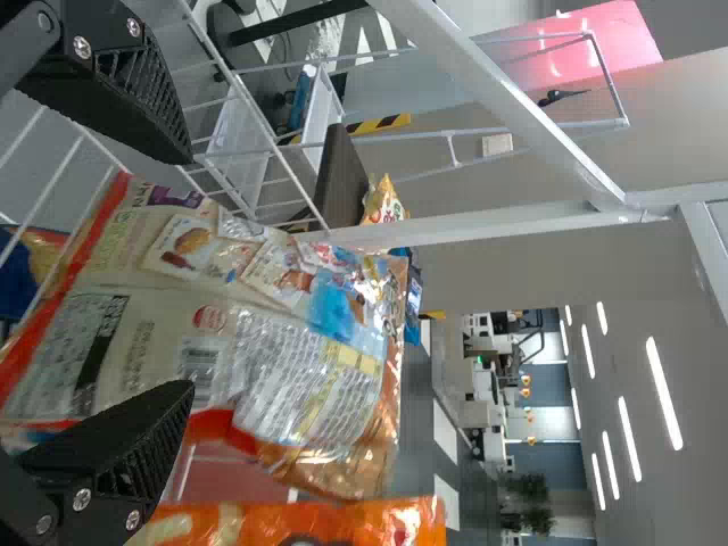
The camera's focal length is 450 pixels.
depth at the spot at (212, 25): 1.98 metres
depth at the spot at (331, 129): 1.28 metres
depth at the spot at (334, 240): 0.35 metres
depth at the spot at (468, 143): 1.81 metres
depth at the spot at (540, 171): 1.64 metres
